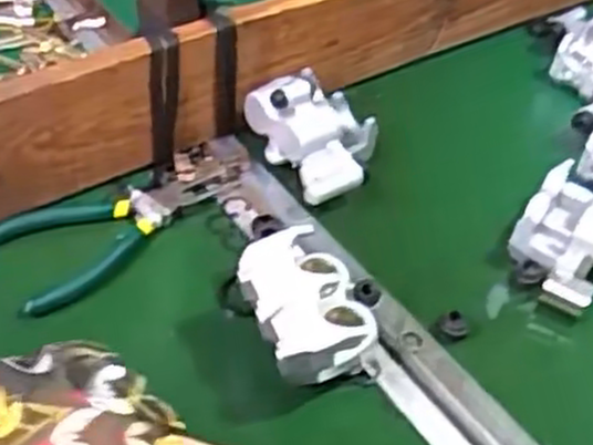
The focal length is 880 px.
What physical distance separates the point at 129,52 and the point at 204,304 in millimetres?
159

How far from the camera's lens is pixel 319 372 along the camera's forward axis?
18.18 inches

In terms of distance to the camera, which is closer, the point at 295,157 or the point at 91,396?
the point at 91,396

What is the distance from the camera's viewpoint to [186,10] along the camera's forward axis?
0.572 m

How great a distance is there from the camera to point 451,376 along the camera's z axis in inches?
19.43

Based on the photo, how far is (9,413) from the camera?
277 millimetres

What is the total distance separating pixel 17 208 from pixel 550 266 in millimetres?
332

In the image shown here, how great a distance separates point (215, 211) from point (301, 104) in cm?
9.0

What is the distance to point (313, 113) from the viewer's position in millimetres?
580

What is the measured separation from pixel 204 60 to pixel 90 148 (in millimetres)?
91

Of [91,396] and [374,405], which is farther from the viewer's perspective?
[374,405]

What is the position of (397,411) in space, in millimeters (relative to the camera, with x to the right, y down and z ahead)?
(56, 103, 489)

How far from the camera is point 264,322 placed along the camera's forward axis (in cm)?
46.1

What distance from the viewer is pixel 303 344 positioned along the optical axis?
444 mm

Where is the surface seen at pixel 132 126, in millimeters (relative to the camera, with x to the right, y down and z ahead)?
(-106, -62, 562)

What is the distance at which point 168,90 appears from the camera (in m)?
0.571

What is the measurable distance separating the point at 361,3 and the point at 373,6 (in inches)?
0.54

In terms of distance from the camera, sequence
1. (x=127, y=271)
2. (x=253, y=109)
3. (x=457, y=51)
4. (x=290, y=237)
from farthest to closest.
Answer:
(x=457, y=51) → (x=253, y=109) → (x=127, y=271) → (x=290, y=237)

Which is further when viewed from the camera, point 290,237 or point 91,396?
point 290,237

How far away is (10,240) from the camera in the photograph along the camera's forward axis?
53.6 centimetres

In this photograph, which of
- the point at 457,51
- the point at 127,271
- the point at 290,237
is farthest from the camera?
the point at 457,51

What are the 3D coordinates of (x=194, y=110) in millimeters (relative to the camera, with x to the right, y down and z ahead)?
(-69, -75, 587)

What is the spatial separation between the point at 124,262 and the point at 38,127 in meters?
0.095
